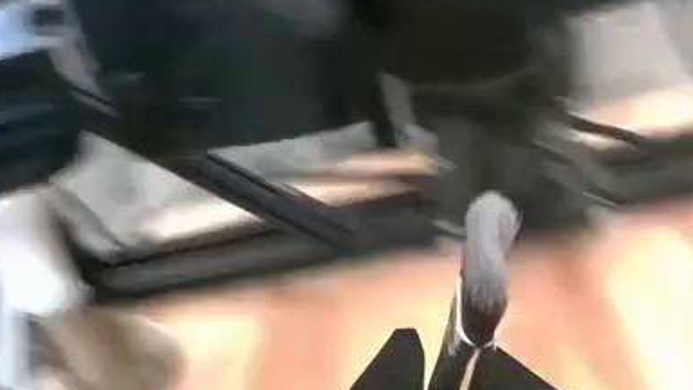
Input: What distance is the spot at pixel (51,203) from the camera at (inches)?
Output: 13.5 in
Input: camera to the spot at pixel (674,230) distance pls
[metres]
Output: 0.375 m
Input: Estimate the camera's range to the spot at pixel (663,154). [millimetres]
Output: 428 mm
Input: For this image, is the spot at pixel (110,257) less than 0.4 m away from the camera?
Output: nope
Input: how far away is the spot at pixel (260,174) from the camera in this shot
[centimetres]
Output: 42.3 cm
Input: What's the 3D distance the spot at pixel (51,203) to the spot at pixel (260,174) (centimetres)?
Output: 13.5 cm
